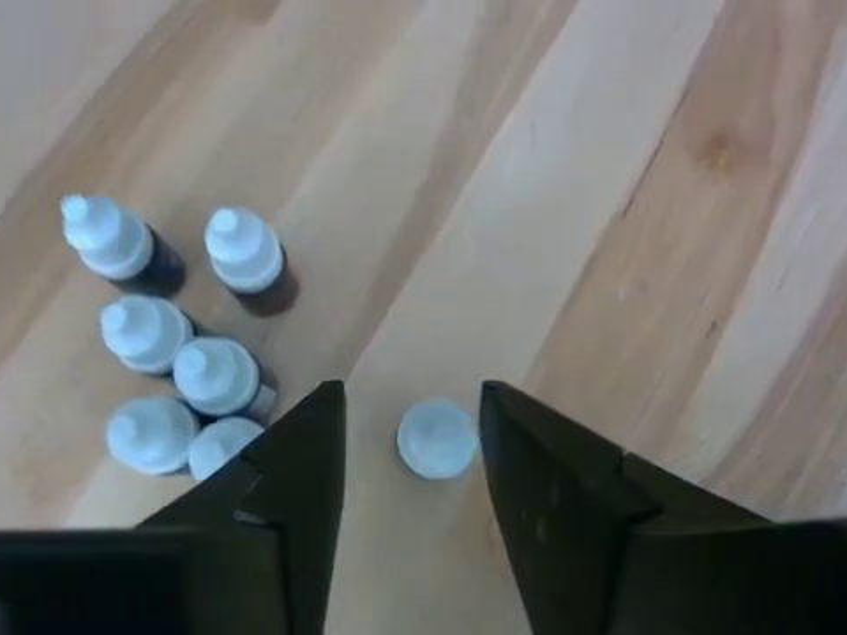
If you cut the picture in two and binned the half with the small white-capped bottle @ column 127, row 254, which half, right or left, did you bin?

left

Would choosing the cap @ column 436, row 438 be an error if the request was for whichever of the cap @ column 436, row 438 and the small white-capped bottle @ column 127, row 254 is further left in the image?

yes

